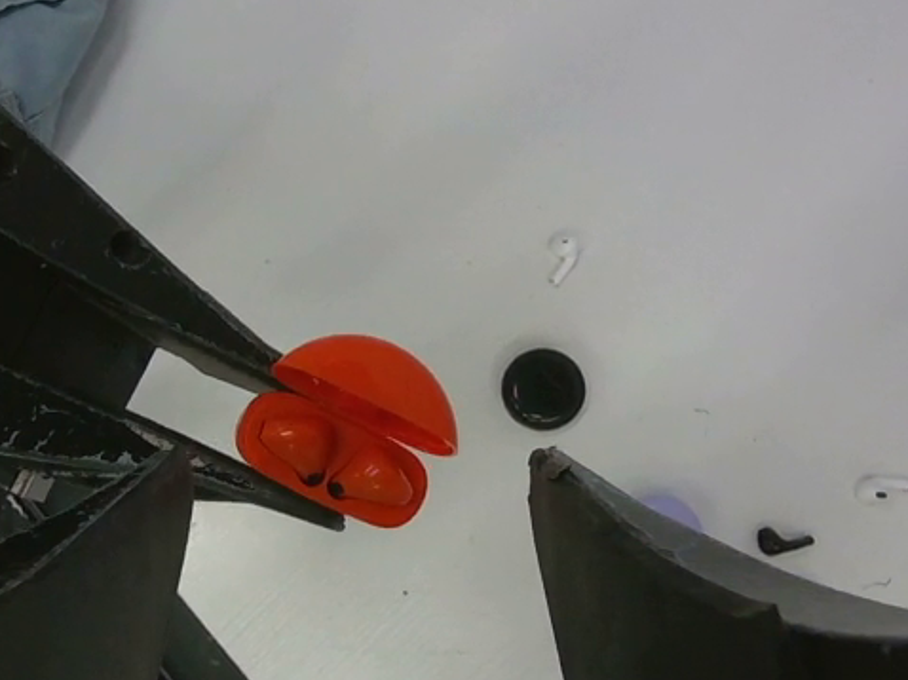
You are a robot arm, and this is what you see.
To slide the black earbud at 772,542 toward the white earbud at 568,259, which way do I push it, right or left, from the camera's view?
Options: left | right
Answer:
left
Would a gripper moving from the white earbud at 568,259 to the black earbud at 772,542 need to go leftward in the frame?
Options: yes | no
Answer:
no
